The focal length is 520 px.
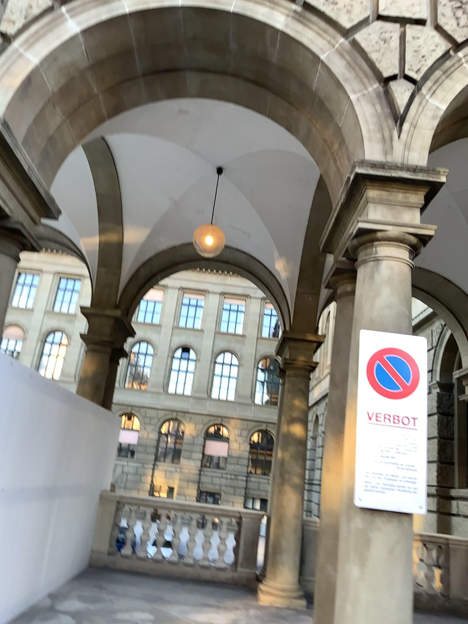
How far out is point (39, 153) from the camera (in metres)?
4.38

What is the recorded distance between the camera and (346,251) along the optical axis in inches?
153

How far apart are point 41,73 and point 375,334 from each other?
3.09 meters

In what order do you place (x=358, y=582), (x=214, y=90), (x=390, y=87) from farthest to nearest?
(x=214, y=90), (x=390, y=87), (x=358, y=582)

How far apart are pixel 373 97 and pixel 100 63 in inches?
88.8

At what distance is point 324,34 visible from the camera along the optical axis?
3832 millimetres

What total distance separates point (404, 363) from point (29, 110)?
3.25m

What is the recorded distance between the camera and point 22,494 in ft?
14.4

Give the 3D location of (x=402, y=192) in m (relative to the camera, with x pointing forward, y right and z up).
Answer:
(3.46, 1.13, 0.75)

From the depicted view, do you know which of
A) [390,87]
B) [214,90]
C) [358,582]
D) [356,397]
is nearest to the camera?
[358,582]

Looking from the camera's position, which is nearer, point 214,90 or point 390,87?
point 390,87

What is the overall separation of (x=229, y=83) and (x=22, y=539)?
4.38m

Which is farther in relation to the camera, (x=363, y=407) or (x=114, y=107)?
(x=114, y=107)

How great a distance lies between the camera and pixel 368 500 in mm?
2865

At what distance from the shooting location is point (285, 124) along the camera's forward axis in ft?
15.8

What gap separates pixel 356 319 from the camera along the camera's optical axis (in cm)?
353

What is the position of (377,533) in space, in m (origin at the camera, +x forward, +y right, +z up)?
(2.78, 0.78, -1.23)

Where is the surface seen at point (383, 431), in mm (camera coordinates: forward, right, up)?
(2977, 859, -724)

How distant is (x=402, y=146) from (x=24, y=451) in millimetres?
3860

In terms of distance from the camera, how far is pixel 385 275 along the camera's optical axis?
3.31m

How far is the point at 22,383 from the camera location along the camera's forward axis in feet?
14.1

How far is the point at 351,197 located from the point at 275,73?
1381 mm

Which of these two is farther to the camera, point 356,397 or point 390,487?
point 356,397
